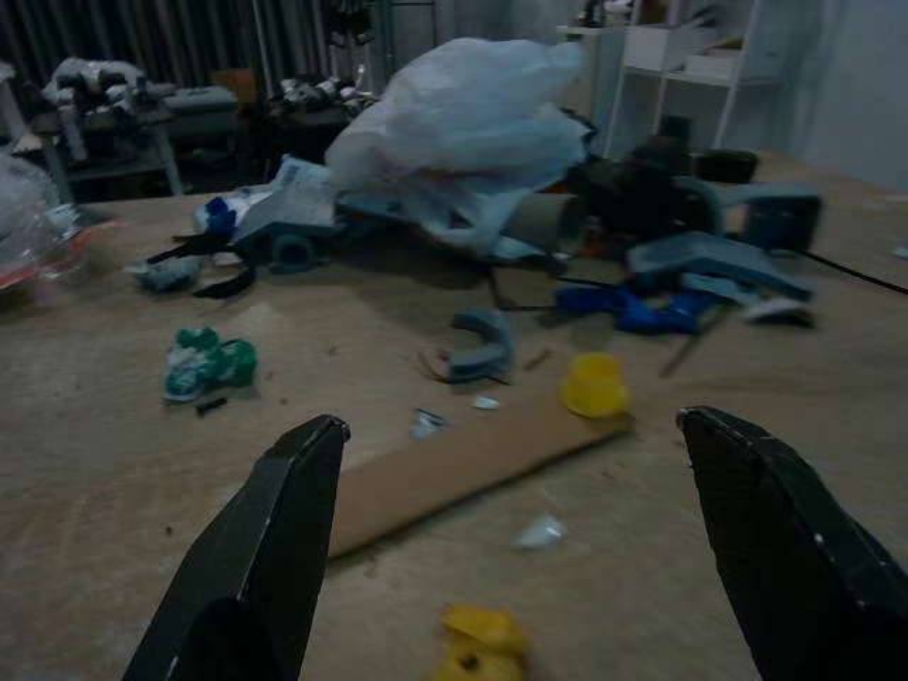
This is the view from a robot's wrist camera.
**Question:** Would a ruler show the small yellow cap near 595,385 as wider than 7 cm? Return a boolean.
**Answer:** False

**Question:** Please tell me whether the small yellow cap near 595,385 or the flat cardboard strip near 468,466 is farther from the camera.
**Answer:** The small yellow cap.

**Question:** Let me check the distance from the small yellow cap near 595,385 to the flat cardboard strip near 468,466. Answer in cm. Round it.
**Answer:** 8 cm.

